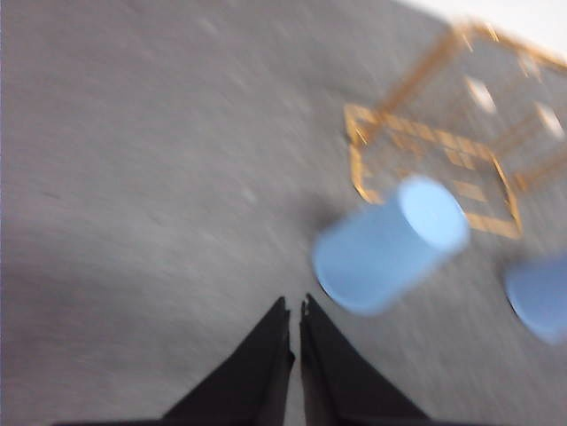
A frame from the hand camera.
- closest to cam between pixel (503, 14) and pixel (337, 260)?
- Looks like pixel (337, 260).
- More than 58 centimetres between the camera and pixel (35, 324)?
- no
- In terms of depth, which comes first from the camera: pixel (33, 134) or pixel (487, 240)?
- That would be pixel (33, 134).
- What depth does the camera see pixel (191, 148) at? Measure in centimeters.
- 36.8 centimetres, roughly.
